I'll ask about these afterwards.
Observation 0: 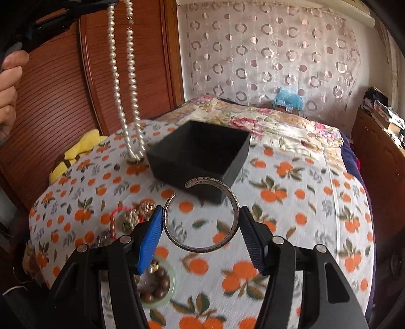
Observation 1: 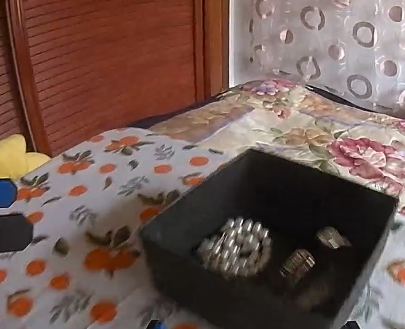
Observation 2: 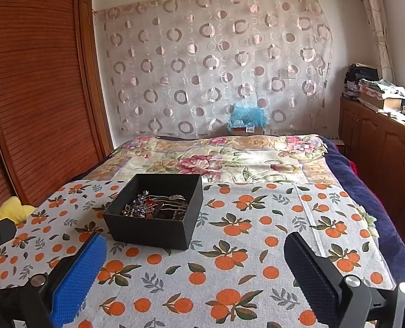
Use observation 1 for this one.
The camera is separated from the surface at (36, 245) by 295 mm.
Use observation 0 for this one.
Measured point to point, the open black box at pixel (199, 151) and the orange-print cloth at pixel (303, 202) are 218 mm apart.
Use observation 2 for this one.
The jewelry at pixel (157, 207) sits 356 mm from the camera.
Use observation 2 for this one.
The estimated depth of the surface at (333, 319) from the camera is 50 mm.
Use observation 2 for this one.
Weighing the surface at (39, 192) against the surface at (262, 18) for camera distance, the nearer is the surface at (39, 192).
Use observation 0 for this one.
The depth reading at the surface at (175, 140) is 282 mm.
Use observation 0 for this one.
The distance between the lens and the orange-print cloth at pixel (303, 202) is 204 mm.
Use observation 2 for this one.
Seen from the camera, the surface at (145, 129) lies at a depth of 2310 mm.
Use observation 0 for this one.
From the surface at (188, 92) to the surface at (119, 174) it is 2253 mm.
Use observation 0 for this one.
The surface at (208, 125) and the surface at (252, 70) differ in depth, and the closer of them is the surface at (208, 125).
